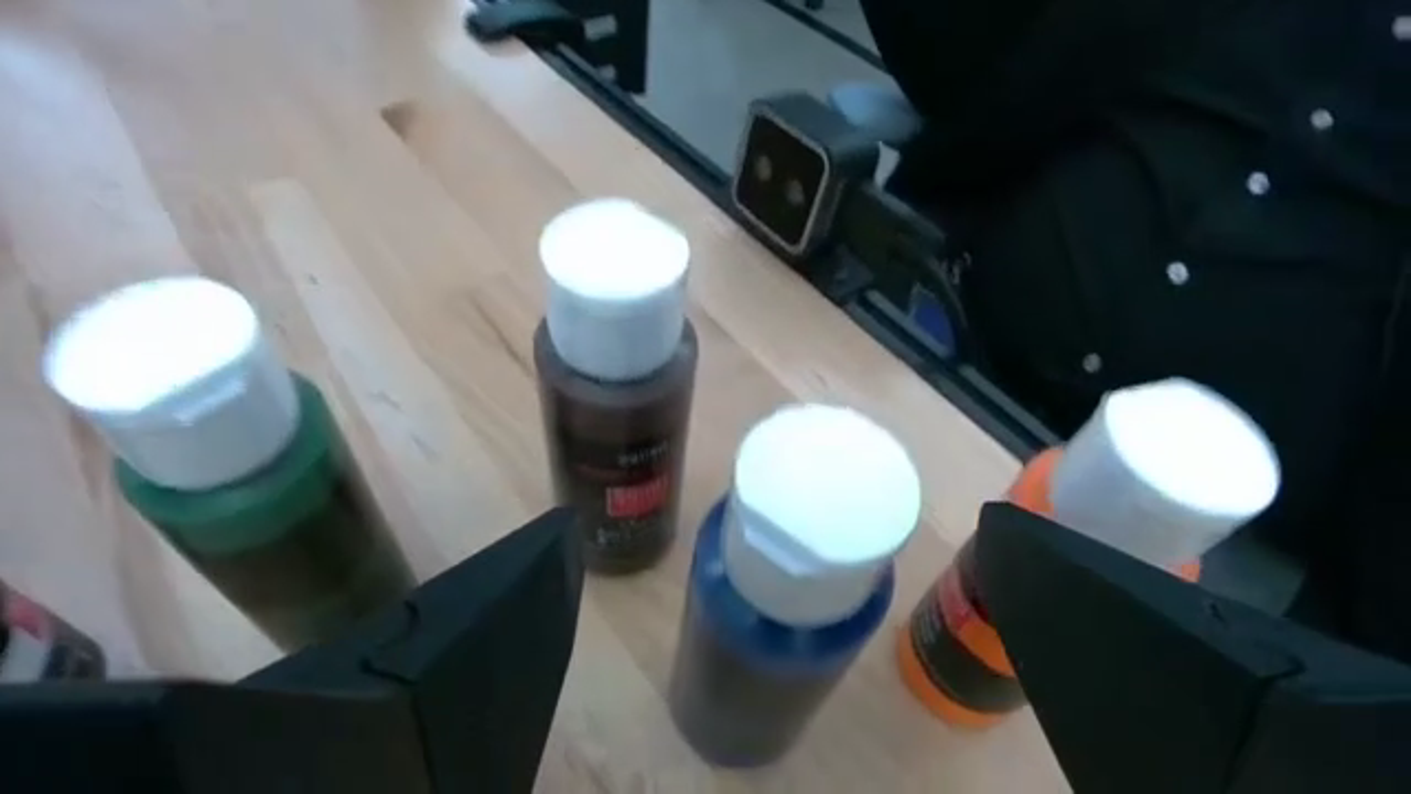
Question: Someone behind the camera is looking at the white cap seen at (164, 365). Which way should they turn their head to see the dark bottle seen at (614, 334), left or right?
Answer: right

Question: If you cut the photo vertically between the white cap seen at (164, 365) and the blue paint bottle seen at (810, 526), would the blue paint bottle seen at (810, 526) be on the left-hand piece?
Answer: no

